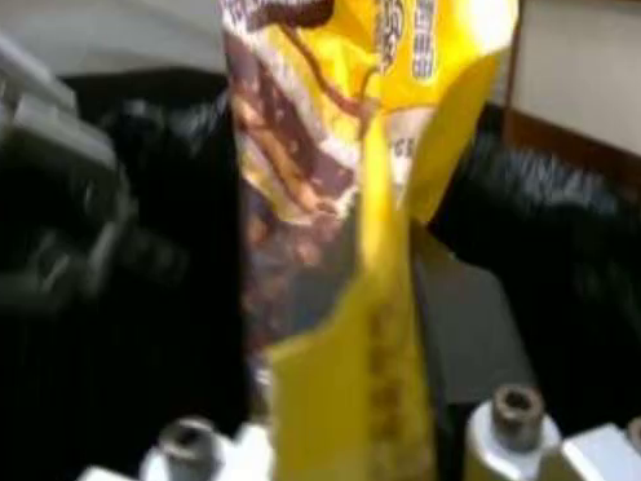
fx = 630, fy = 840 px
i need the depth for pixel [611, 115]
Measure in mm.
843mm
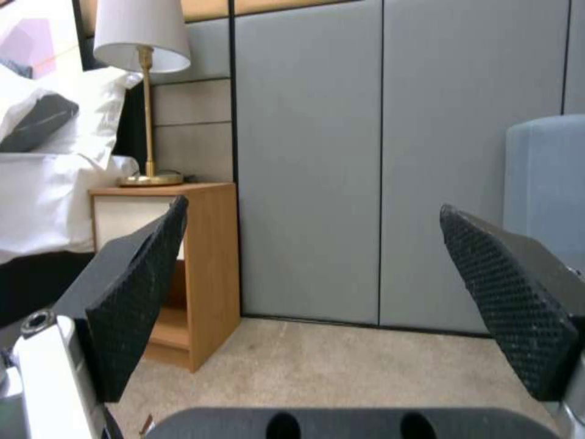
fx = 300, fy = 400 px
i need the depth for pixel [467, 330]
Measure in mm.
1076mm
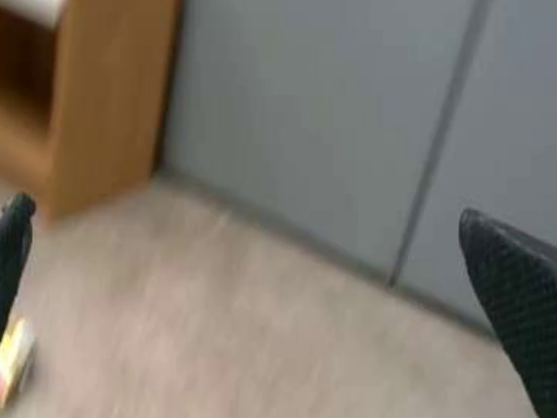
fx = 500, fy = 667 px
i need the depth for pixel [215, 198]
Measure in mm.
1120mm
